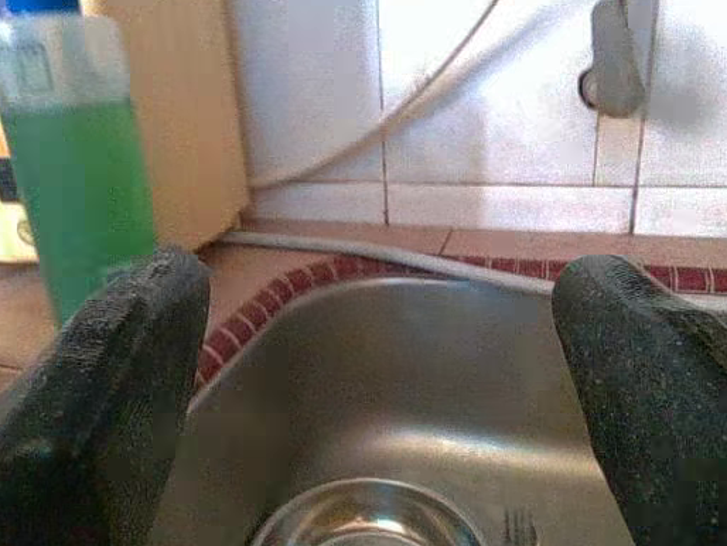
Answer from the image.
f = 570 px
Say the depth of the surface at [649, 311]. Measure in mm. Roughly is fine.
Roughly 79 millimeters.

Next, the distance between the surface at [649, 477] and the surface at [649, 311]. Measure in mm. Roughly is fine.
It's about 21 millimeters.

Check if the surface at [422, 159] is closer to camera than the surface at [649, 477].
no

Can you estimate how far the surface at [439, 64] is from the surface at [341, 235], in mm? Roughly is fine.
150 millimeters

